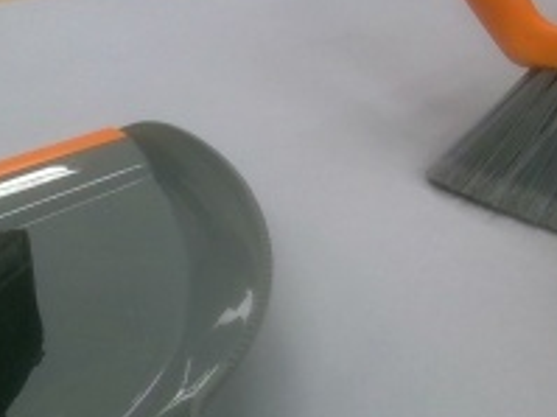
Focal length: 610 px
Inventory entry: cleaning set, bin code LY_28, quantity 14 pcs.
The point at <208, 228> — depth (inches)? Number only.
8.6
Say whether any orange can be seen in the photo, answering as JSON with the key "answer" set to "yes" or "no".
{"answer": "yes"}
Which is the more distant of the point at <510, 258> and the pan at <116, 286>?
point at <510, 258>
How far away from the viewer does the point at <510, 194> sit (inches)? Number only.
10.2
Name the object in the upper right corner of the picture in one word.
Brush
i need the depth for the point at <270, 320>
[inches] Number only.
7.6
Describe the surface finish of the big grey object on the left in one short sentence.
It is smooth and glossy, with bright reflections.
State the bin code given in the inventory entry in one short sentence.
The bin code is LY_28.
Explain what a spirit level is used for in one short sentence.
A spirit level is used to check whether a surface is horizontal or vertical.
